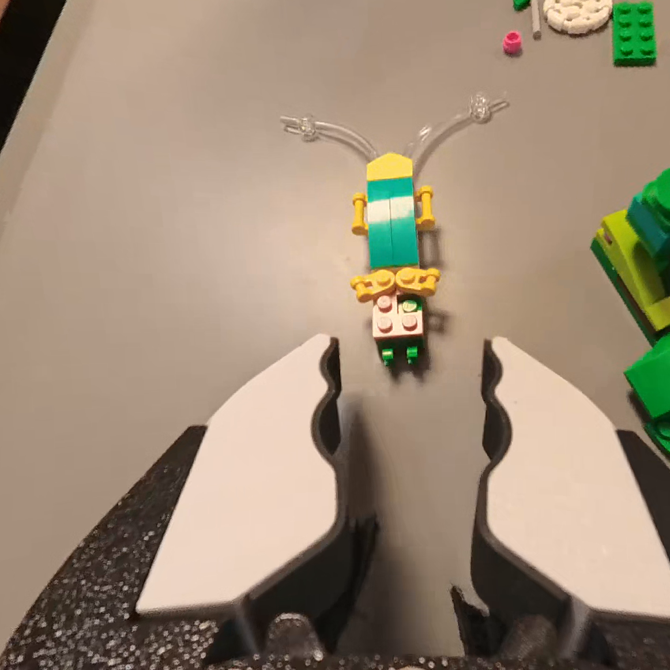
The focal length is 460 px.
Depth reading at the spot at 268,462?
85mm
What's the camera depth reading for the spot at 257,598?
63mm
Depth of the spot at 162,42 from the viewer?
254mm
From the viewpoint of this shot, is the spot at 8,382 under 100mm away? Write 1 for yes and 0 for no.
0
